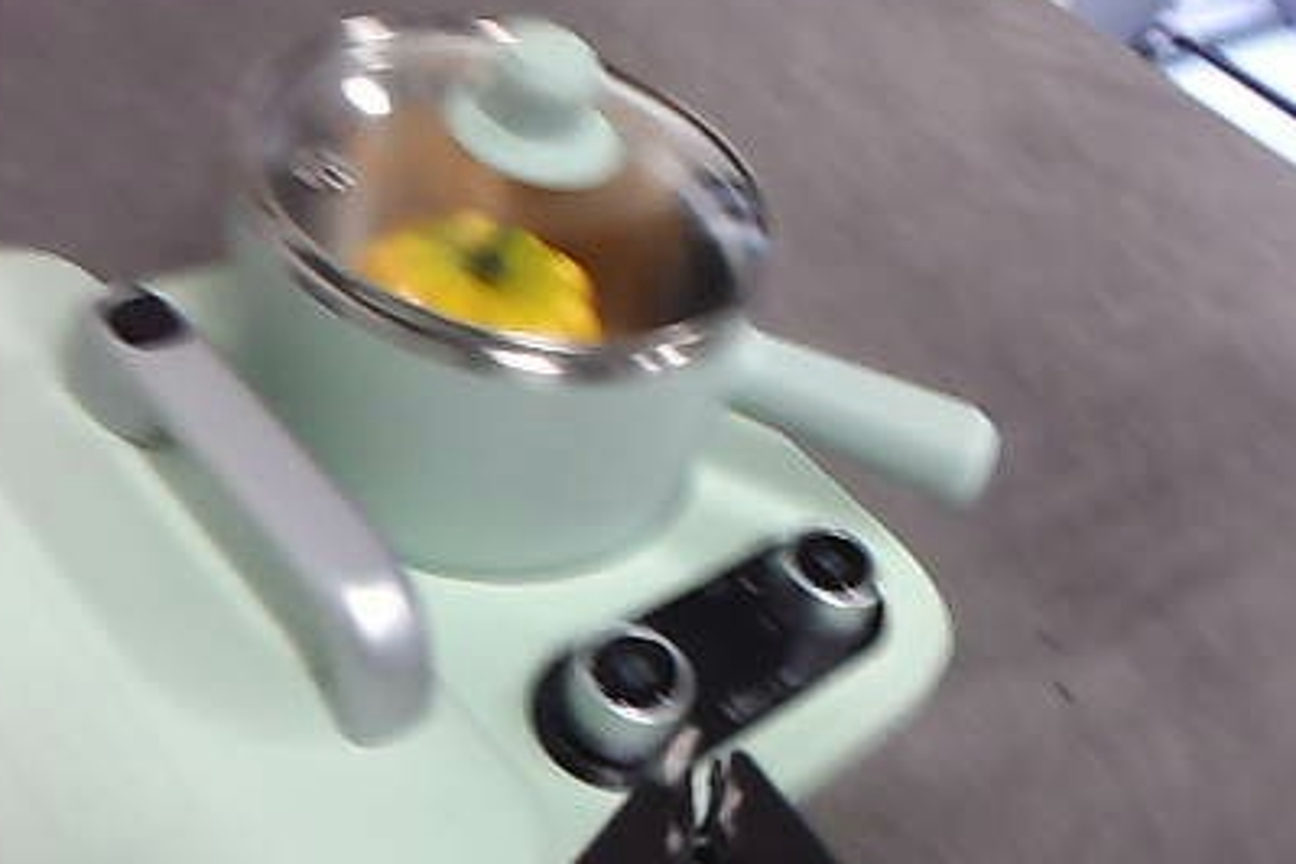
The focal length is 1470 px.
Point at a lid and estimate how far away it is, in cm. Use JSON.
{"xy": [401, 164], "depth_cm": 44.4}
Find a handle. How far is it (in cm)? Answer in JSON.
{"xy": [154, 384], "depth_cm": 36.5}
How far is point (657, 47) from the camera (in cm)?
82.9
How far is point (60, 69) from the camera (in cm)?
65.6
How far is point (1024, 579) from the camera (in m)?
0.59
